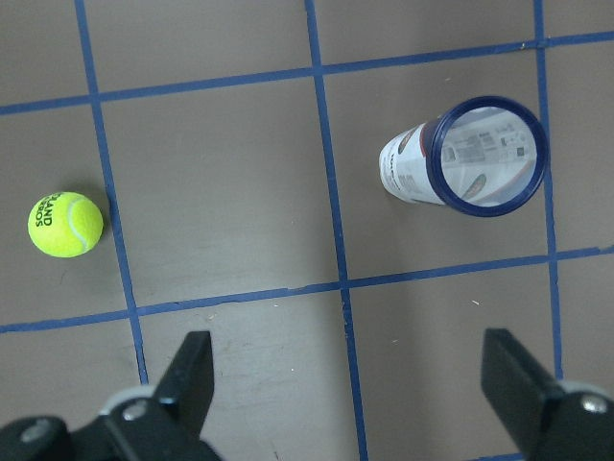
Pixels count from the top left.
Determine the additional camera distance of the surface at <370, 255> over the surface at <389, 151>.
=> ~7.2 centimetres
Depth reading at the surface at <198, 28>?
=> ~46.8 centimetres
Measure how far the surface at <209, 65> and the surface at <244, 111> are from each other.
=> ~5.9 centimetres
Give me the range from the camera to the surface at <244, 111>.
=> ~47.9 centimetres
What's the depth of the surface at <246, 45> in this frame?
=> ~47.2 centimetres
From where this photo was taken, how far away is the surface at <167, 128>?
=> ~47.8 centimetres
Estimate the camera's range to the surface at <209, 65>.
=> ~47.3 centimetres
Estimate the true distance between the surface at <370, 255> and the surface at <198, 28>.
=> ~30.4 centimetres
